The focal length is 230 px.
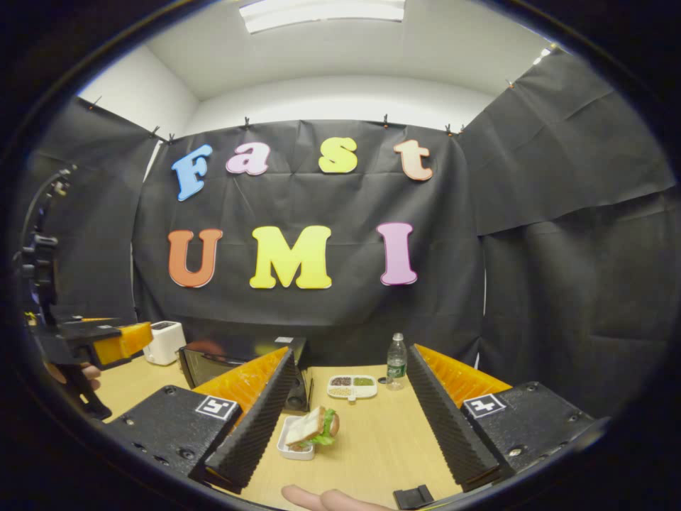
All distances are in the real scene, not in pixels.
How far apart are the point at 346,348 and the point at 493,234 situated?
35.25 inches

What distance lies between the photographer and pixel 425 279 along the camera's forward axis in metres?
0.99

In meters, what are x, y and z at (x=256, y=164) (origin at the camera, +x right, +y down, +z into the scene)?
(-0.442, -0.541, 1.057)

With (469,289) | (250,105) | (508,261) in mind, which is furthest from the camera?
(250,105)

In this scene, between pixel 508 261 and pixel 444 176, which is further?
pixel 444 176

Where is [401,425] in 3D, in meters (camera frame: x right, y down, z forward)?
(0.144, 0.473, 0.399)

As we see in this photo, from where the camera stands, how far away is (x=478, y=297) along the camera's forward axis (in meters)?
0.95

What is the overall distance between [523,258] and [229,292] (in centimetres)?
125.7

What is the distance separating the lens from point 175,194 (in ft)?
3.17

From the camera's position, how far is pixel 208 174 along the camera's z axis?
1.00 meters

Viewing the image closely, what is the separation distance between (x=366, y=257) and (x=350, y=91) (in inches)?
58.72

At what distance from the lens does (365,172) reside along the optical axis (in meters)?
1.09

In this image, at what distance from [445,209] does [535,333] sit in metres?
0.79

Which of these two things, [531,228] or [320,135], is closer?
[531,228]

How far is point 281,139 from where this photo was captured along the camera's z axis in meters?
1.10

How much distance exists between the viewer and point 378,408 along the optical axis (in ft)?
1.63

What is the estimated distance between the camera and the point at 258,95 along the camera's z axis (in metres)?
1.31

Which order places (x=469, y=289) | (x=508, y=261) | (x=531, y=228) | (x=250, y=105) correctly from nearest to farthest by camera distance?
(x=531, y=228) < (x=508, y=261) < (x=469, y=289) < (x=250, y=105)

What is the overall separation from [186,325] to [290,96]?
1807mm

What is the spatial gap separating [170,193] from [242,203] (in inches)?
18.75

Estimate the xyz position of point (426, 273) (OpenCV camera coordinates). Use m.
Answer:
(0.395, 0.093, 0.998)

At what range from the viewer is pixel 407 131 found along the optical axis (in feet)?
3.82

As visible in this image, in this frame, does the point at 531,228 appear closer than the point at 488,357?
Yes
